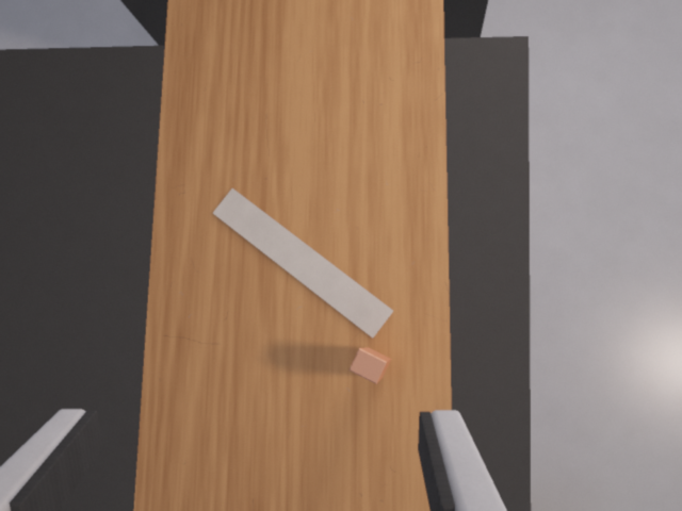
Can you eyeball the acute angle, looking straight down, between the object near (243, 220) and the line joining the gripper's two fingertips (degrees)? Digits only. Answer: 38
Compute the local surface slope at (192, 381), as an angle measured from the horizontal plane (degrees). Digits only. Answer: 0
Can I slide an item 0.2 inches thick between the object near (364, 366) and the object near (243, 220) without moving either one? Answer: yes
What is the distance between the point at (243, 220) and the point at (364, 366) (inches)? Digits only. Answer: 7.9
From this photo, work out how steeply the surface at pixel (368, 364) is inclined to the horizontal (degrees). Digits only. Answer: 0
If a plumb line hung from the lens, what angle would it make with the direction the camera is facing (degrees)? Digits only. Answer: 12
